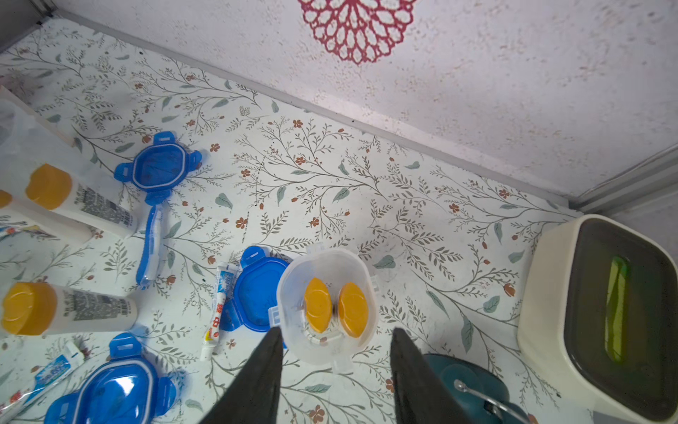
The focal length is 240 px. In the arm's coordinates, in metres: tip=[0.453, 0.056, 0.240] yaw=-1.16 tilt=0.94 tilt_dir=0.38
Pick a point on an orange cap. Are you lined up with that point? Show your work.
Orange cap: at (57, 186)
Going straight down, the gripper lands at: (330, 340)
Error right in the picture ≈ -0.283 m
Error up in the picture ≈ 0.127 m
Picture right, in the arm's axes = (cos(yaw), sin(yaw)) = (cos(-1.16), sin(-1.16)) = (0.399, -0.917)
Picture up, in the arm's axes = (-sin(yaw), cos(yaw)) = (0.917, 0.399)
Move = error right · picture right + error up · picture up = -0.283 · (0.399, -0.917) + 0.127 · (0.917, 0.399) = (0.004, 0.310) m
New position = tip + move = (0.453, 0.056) + (0.004, 0.310) = (0.457, 0.366) m
Distance to move = √(0.004² + 0.310²) = 0.310 m
Lined up (within 0.02 m)? 0.310 ≥ 0.02, so no
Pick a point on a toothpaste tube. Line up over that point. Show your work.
Toothpaste tube: at (227, 270)
Going straight down, the gripper lands at: (330, 340)
Error right in the picture ≈ -0.139 m
Error up in the picture ≈ 0.077 m
Picture right, in the arm's axes = (cos(yaw), sin(yaw)) = (cos(-1.16), sin(-1.16)) = (0.399, -0.917)
Picture up, in the arm's axes = (-sin(yaw), cos(yaw)) = (0.917, 0.399)
Move = error right · picture right + error up · picture up = -0.139 · (0.399, -0.917) + 0.077 · (0.917, 0.399) = (0.015, 0.158) m
New position = tip + move = (0.453, 0.056) + (0.015, 0.158) = (0.468, 0.214) m
Distance to move = √(0.015² + 0.158²) = 0.159 m
Lined up to begin with (within 0.02 m)? 0.159 ≥ 0.02, so no
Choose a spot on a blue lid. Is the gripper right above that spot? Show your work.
Blue lid: at (257, 281)
Going straight down, the gripper lands at: (330, 340)
Error right in the picture ≈ -0.097 m
Error up in the picture ≈ 0.064 m
Picture right, in the arm's axes = (cos(yaw), sin(yaw)) = (cos(-1.16), sin(-1.16)) = (0.399, -0.917)
Picture up, in the arm's axes = (-sin(yaw), cos(yaw)) = (0.917, 0.399)
Move = error right · picture right + error up · picture up = -0.097 · (0.399, -0.917) + 0.064 · (0.917, 0.399) = (0.020, 0.114) m
New position = tip + move = (0.453, 0.056) + (0.020, 0.114) = (0.473, 0.170) m
Distance to move = √(0.020² + 0.114²) = 0.116 m
Lined up (within 0.02 m)? 0.116 ≥ 0.02, so no
